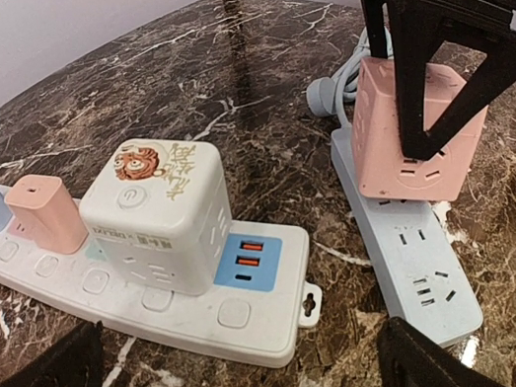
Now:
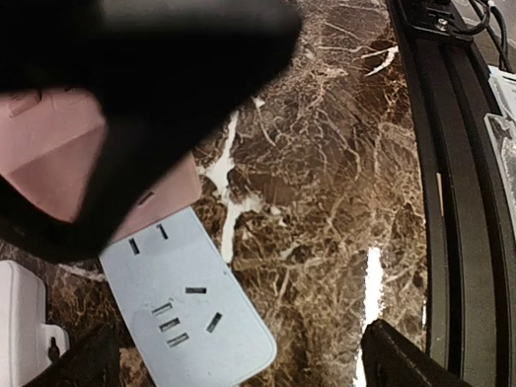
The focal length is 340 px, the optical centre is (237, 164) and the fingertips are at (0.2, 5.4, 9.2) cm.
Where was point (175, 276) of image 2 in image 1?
[428, 263]
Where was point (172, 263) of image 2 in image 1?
[427, 255]
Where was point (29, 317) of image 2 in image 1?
[305, 271]
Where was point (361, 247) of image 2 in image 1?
out of view
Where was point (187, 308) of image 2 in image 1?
[436, 284]
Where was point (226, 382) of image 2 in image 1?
[453, 333]
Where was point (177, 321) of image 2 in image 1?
[428, 290]
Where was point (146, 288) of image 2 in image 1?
[410, 266]
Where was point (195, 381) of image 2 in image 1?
[435, 329]
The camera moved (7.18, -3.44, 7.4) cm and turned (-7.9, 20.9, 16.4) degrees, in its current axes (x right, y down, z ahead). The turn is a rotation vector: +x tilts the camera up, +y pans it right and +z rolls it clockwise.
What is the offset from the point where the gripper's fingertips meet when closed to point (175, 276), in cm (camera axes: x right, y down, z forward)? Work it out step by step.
Same point in image 1: (428, 263)
Lens distortion: too large to triangulate
Depth ~ 11.9 cm
Right of the camera ~ -2.3 cm
Down from the camera ~ 4.1 cm
From the fingertips = (right, down, depth) - fingertips = (-2.3, 4.1, 11.9) - (0.2, 5.4, 9.2) = (-2.5, -1.3, 2.7) cm
Would closing now pinch that exact spot? no
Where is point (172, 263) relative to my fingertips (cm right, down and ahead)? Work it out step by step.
Same point in image 1: (427, 255)
Lens distortion: too large to triangulate
Depth ~ 12.3 cm
Right of the camera ~ -2.5 cm
Down from the camera ~ 3.7 cm
From the fingertips = (right, down, depth) - fingertips = (-2.5, 3.7, 12.3) - (0.2, 5.4, 9.2) = (-2.7, -1.7, 3.1) cm
Would closing now pinch that exact spot? no
